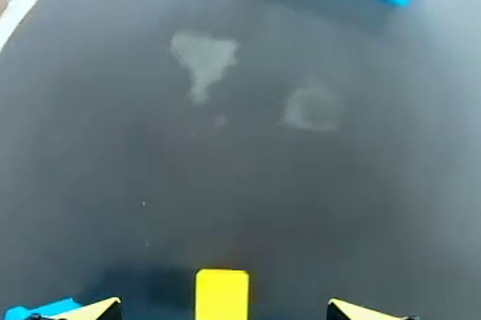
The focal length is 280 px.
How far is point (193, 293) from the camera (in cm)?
18.5
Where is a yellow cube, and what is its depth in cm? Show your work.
Position in the image: (220, 288)
Endpoints: (196, 296), (247, 296)
Size in the image = 247 - 196 = 51 px
True size: about 3.0 cm
Depth = focal length * true size / size in the image = 280 * 3.0 / 51 = 16.5 cm
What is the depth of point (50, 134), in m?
0.203
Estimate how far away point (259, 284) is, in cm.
18.6
